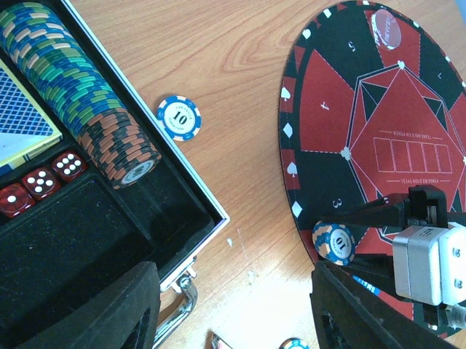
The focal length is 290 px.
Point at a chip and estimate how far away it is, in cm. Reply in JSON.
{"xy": [178, 115], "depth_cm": 24.8}
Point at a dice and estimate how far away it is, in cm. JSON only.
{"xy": [68, 165], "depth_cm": 18.6}
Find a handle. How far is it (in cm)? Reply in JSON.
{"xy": [167, 327], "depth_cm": 21.1}
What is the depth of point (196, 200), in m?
0.218
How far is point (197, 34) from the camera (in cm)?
27.3
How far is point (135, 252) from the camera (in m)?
0.205
